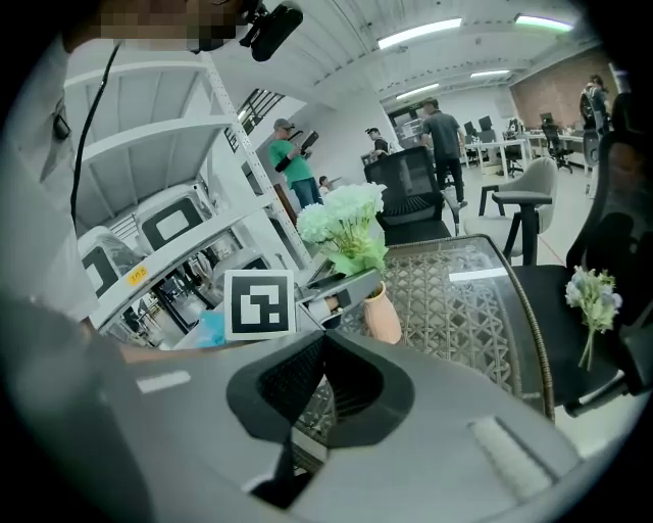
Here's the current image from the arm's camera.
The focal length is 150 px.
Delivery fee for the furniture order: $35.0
Depth to the vase at x=382, y=317, please. Report lengths in mm. Just the number.
231
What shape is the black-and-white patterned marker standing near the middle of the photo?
The marker is square.
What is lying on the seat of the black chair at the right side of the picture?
A small bouquet
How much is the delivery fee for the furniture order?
The delivery fee is $35.0.
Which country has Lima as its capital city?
Lima is the capital city of Peru.
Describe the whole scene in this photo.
A wide-angle camera looks over a gripper into a bright, open indoor workspace with white walls and ceiling lights. Nearby are a woven table, flowers, office chairs and a white shelving unit holding bins. Several people stand in the background, with desks further back.
